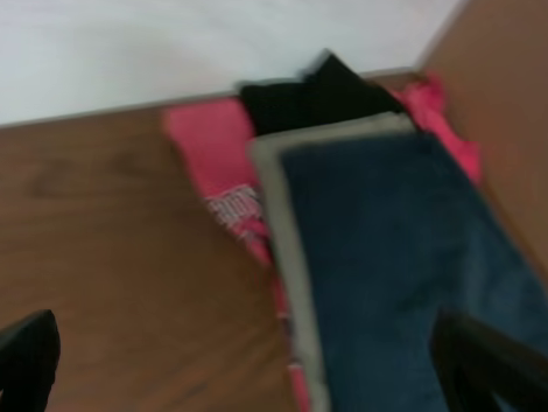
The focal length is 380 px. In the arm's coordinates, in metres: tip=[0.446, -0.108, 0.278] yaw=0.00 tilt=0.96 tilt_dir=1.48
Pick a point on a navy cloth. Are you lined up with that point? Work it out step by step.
Navy cloth: at (412, 253)
Going straight down, the gripper lands at: (197, 397)
Gap right in the picture ~ 0.209 m
Gap up in the picture ~ 0.133 m
Picture right, in the arm's axes = (cos(yaw), sin(yaw)) = (cos(0.00), sin(0.00)) = (1.000, 0.000)
Picture up, in the arm's axes = (-sin(yaw), cos(yaw)) = (0.000, 1.000)
Move = gap right * picture right + gap up * picture up = 0.209 * (1.000, 0.000) + 0.133 * (0.000, 1.000) = (0.209, 0.133) m
New position = tip + move = (0.446, -0.108) + (0.209, 0.133) = (0.655, 0.025) m
Length of the move = sqrt(0.209**2 + 0.133**2) = 0.248 m
Lined up (within 0.02 m)? 0.248 >= 0.02, so no
